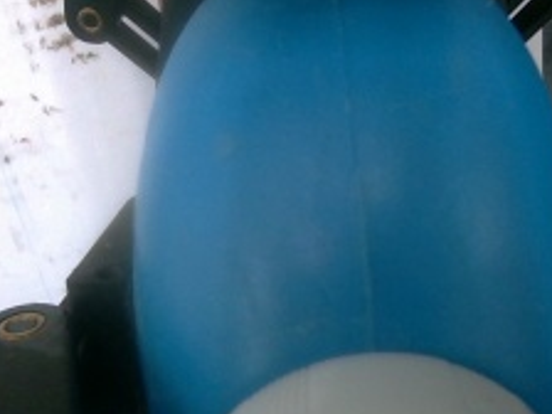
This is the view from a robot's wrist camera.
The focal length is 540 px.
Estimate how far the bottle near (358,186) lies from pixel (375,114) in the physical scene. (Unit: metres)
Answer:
0.009 metres.
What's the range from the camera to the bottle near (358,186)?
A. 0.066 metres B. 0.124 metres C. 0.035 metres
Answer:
A. 0.066 metres
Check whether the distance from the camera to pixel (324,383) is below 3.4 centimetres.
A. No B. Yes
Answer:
A. No
